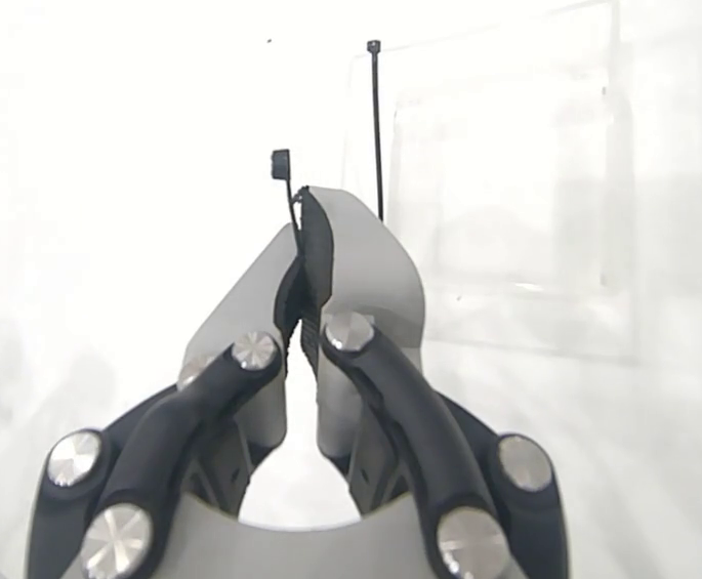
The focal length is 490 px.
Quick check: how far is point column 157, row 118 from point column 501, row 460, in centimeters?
30.5
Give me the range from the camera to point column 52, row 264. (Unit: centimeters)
34.2
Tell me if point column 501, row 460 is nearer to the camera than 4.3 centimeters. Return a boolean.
false
